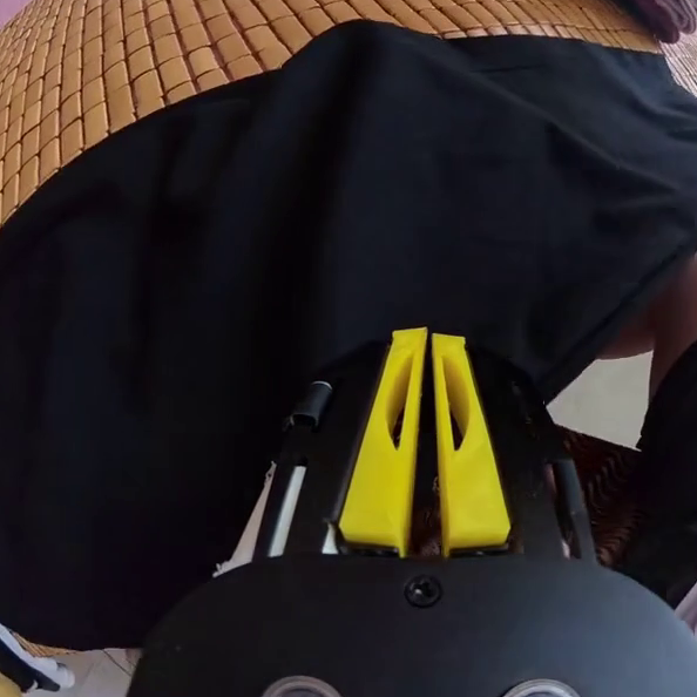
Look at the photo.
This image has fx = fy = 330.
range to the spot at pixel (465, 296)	163 mm
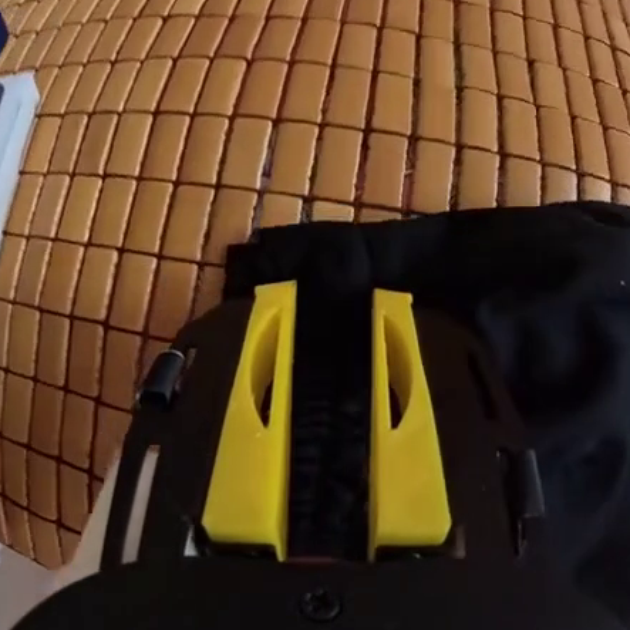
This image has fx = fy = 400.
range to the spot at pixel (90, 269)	196 mm
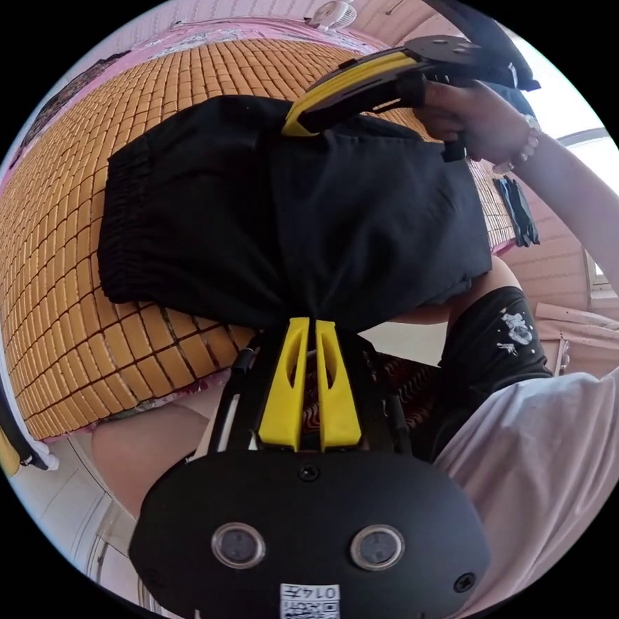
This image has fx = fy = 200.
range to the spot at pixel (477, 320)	262 mm
